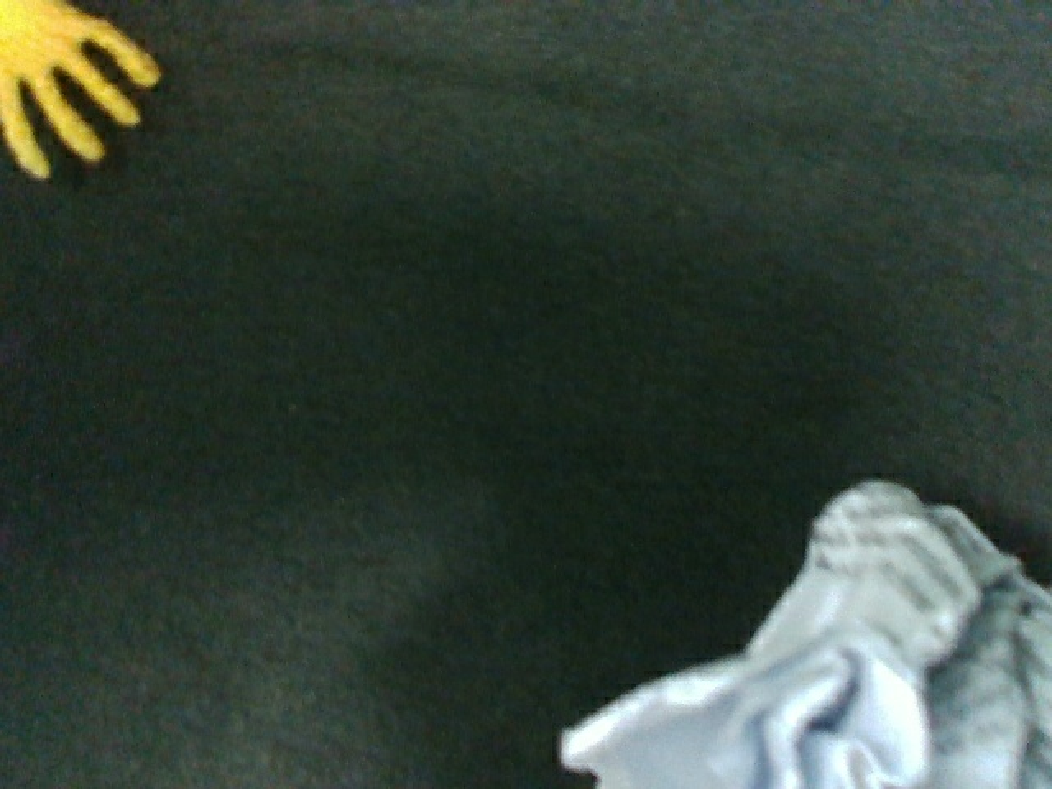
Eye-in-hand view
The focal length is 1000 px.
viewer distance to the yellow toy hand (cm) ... 12.8
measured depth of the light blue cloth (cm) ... 8.8
